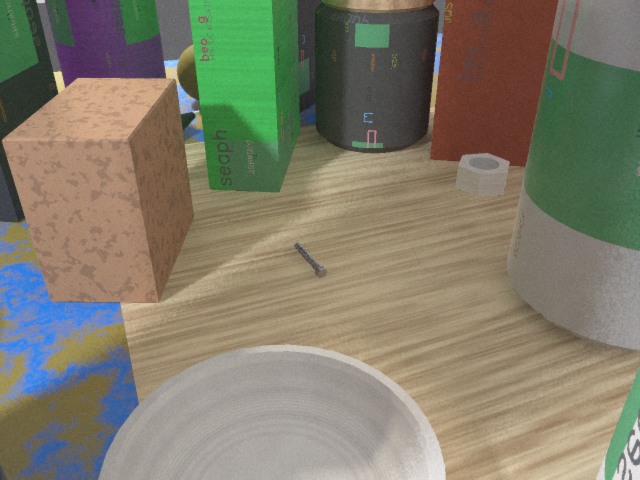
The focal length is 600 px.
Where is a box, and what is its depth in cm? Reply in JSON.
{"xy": [105, 188], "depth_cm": 21.6}
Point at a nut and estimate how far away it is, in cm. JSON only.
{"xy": [480, 178], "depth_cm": 31.5}
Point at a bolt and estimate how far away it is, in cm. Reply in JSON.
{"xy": [311, 261], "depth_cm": 26.3}
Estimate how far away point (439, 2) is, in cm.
408.3
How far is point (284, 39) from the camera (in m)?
0.316
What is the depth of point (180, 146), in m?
0.274
